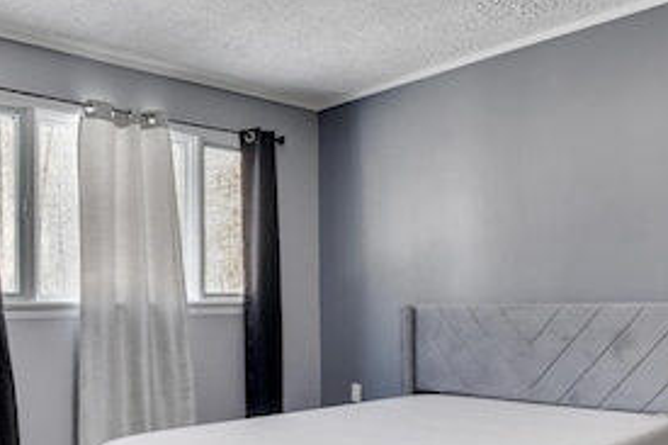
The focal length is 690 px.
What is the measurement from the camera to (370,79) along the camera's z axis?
4.56 m

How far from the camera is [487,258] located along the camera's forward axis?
13.1ft

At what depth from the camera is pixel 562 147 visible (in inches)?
146

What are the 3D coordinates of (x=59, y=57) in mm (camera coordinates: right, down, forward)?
(-1487, -866, 3787)

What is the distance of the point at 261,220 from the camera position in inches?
178

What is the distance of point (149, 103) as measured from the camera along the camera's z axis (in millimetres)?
4135

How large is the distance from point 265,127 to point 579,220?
217 cm

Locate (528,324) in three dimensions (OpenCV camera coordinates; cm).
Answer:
(101, 55, 357)

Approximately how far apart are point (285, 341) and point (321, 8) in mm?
2229

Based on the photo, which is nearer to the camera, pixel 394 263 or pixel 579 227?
pixel 579 227

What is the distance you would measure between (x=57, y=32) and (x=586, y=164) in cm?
279

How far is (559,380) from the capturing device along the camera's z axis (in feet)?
11.1

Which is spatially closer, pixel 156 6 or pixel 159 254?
pixel 156 6

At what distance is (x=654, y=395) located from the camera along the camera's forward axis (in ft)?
10.0

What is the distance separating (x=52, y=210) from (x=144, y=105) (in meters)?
0.84

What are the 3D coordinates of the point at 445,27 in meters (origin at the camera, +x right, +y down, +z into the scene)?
(0.57, -0.98, 3.75)

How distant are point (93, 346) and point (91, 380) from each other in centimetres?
18

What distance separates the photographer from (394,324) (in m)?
4.45

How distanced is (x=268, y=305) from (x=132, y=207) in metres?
1.10

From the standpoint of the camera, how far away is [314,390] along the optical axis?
4.86m
